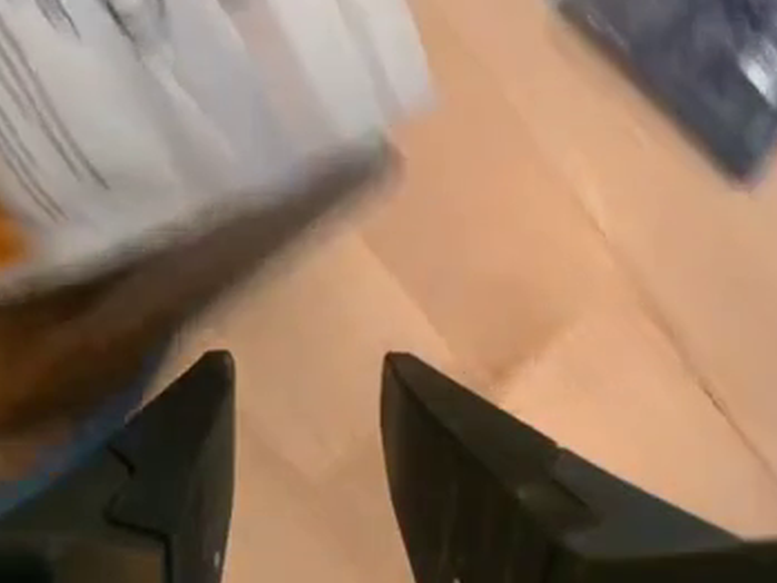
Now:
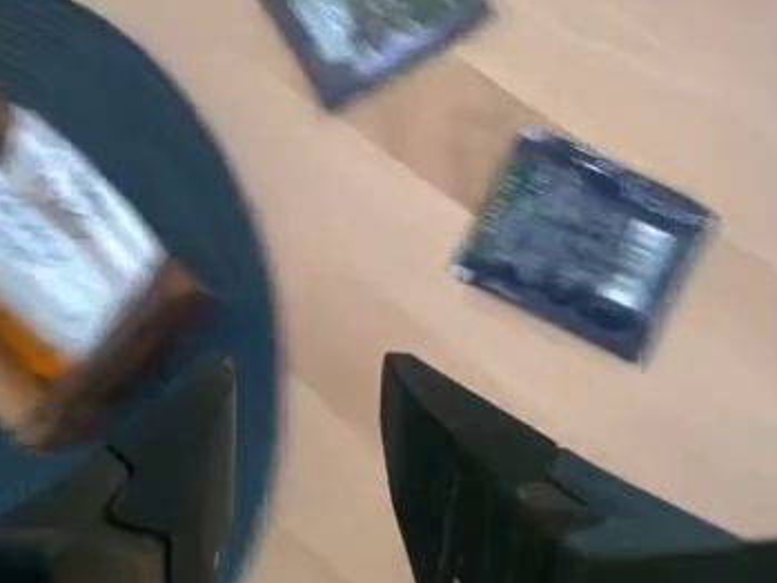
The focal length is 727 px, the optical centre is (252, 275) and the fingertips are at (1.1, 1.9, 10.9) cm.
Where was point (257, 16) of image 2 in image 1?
out of view
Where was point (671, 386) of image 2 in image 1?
out of view
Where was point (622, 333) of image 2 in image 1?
[742, 135]
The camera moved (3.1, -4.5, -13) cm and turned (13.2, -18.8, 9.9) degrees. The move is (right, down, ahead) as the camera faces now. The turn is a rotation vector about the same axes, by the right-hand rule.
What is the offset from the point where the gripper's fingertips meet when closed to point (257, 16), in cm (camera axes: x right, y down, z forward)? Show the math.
In image 1: out of view, so can't triangulate
Estimated depth ≈ 30.4 cm
Right of the camera = (x - centre x) · depth / focal length = (257 - 252) · 30.4 / 727 = 0.2 cm
Down from the camera = (y - centre y) · depth / focal length = (16 - 275) · 30.4 / 727 = -10.8 cm
Offset = (right, down, depth) - fingertips = (0.2, -10.8, 30.4) - (1.1, 1.9, 10.9) = (-0.9, -12.7, 19.5) cm
Between the fingers? no
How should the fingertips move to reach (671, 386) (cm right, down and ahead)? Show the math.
In image 1: out of view, so can't triangulate
Estimated depth ≈ 26.2 cm
Right of the camera = (x - centre x) · depth / focal length = (671 - 252) · 26.2 / 727 = 15.1 cm
Down from the camera = (y - centre y) · depth / focal length = (386 - 275) · 26.2 / 727 = 4.0 cm
Offset = (right, down, depth) - fingertips = (15.1, 4.0, 26.2) - (1.1, 1.9, 10.9) = (14.0, 2.1, 15.3) cm
Between the fingers? no
